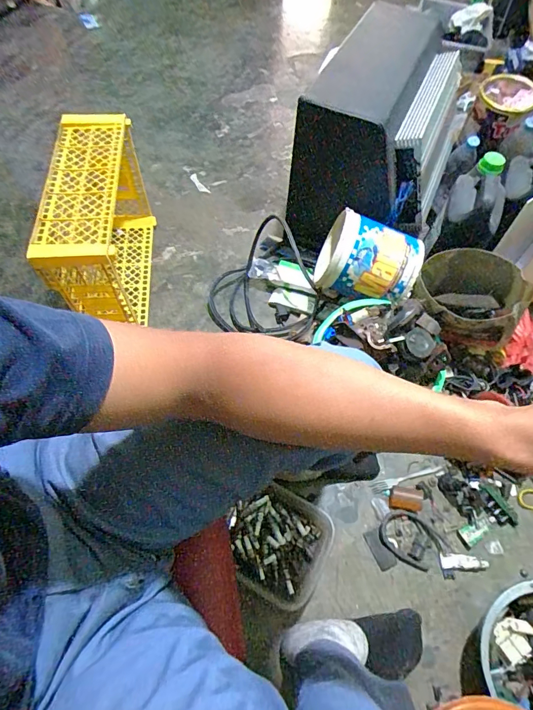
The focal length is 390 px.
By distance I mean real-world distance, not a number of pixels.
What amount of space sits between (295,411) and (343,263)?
1.992 feet

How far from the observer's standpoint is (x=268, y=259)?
108.2 cm

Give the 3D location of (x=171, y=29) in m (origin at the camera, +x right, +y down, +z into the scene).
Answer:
(-0.380, -1.303, 1.566)

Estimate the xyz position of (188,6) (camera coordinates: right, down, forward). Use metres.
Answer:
(-0.291, -1.294, 1.454)

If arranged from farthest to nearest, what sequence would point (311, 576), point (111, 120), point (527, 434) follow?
point (111, 120)
point (311, 576)
point (527, 434)

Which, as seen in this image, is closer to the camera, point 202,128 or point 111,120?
point 111,120

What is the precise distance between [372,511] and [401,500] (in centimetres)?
6.2

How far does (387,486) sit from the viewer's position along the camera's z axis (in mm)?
813

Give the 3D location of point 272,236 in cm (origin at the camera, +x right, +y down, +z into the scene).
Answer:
(1.6, -32.2, 106.1)

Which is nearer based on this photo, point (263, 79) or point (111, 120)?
point (111, 120)

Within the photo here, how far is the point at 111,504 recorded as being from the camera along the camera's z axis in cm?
45.4

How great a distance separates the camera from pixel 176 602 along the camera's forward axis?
1.584 feet

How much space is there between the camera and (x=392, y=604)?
70.7 centimetres

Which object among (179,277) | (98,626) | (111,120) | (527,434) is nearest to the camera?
(527,434)

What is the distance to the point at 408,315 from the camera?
2.334ft

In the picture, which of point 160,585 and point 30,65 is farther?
point 30,65

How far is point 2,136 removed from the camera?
1245 millimetres

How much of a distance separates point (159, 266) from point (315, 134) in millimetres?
505

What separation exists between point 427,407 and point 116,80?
1.684 m

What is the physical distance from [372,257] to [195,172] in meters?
0.685

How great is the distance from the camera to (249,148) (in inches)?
51.00

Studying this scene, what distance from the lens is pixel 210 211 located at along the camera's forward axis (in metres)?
1.163

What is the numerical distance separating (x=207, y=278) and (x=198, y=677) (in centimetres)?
84.0
